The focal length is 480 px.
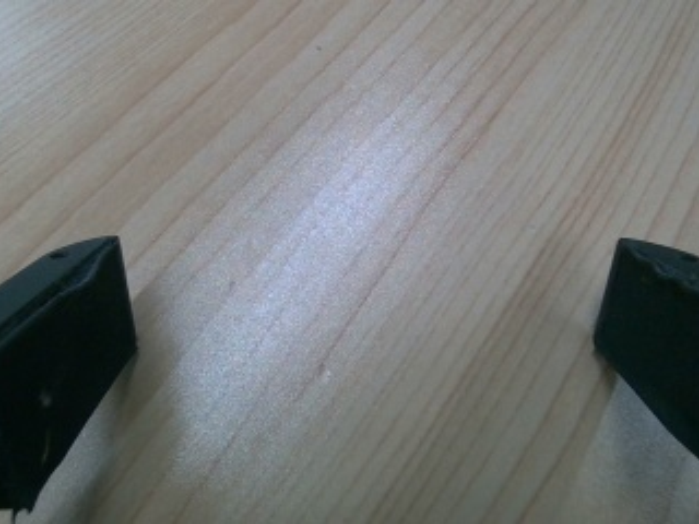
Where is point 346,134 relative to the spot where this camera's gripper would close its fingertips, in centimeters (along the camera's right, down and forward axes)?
(-0.7, -3.4, 0.5)

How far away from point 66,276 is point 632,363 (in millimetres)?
91

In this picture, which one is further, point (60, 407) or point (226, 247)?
point (226, 247)

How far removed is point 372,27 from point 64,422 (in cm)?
11.9

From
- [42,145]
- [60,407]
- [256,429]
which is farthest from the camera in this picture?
[42,145]

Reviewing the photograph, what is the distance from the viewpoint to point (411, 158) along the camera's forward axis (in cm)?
11.5

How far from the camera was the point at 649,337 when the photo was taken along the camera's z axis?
7.7 cm

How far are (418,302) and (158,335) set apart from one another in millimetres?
55

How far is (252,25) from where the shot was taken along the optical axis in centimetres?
13.0

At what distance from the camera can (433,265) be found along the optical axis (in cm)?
10.5

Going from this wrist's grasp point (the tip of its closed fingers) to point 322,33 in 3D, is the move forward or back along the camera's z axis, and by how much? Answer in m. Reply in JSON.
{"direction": "forward", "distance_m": 0.018}

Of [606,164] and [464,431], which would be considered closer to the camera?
[464,431]

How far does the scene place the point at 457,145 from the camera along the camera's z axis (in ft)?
0.385

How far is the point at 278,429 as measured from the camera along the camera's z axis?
3.57 inches

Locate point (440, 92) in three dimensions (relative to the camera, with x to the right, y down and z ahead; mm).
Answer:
(23, -44, 123)

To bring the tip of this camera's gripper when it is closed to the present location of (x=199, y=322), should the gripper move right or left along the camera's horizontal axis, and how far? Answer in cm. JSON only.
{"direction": "left", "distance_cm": 3.7}

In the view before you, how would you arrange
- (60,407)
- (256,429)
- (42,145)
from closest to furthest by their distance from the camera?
1. (60,407)
2. (256,429)
3. (42,145)

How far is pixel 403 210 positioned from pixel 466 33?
0.059 metres

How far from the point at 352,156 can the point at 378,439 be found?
6.5cm

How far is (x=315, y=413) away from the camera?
0.092 m

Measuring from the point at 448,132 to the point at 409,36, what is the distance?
0.033 meters

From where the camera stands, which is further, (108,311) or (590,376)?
(590,376)

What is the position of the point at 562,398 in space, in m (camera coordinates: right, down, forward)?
(0.042, 0.027, 0.095)

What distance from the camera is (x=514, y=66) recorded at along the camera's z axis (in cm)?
12.8

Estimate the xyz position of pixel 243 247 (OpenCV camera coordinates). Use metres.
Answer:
(-0.024, -0.003, 0.105)

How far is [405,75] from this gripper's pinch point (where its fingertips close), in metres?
0.053

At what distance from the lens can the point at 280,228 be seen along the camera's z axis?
107 millimetres
